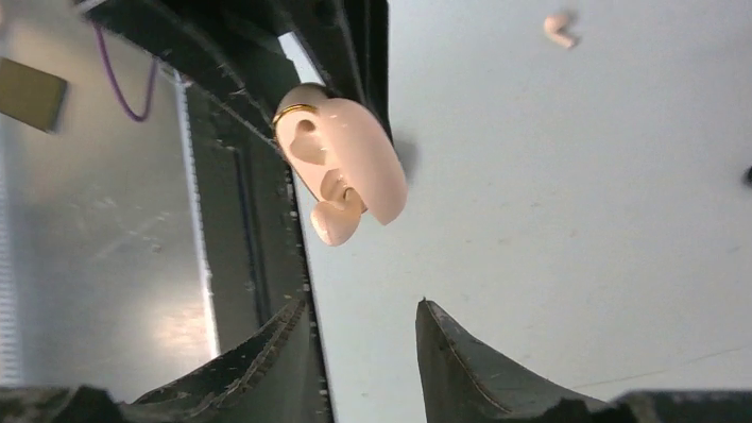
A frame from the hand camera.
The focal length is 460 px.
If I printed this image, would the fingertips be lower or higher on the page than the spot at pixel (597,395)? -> In the image, the fingertips appear higher than the spot at pixel (597,395).
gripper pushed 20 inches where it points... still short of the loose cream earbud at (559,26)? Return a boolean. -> false
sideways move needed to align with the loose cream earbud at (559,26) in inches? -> The lateral offset of the loose cream earbud at (559,26) from the gripper fingertips is 6.4 inches right.
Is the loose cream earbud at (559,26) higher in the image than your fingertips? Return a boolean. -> True.
